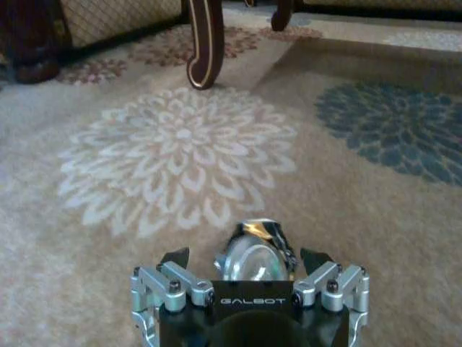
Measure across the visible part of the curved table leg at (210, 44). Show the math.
Real span: about 7.7 cm
Endpoints: (194, 44), (223, 45)
Apparent span = sqrt((223 - 194)^2 + (45 - 44)^2) = 29 px
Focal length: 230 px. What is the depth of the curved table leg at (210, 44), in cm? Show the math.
Distance from the camera = focal length * real span / apparent span = 230 * 7.7 / 29 = 61.1 cm
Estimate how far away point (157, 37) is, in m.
1.086
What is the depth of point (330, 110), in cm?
53.8
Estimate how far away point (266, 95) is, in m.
0.605
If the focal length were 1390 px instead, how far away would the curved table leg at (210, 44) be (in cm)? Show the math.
Distance from the camera = focal length * real span / apparent span = 1390 * 7.7 / 29 = 369.1 cm
